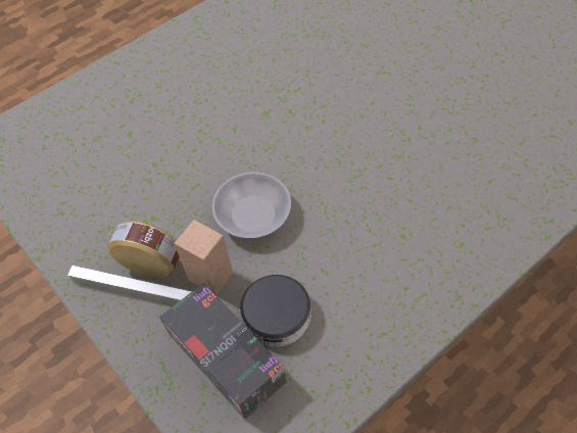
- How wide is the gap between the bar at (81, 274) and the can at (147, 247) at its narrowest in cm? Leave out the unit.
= 1.4
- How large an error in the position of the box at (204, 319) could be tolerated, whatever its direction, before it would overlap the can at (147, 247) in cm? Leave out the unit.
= 4.9
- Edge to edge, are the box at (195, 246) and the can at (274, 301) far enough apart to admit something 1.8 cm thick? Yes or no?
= Yes.
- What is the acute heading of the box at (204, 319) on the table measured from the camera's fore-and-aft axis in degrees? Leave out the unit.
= 38
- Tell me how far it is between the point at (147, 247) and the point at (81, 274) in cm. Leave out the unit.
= 11.3
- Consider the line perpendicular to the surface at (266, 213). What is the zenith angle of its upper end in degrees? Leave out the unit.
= 0
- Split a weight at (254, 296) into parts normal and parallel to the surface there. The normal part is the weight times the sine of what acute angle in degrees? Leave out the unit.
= 90
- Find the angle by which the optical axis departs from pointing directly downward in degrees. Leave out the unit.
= 32
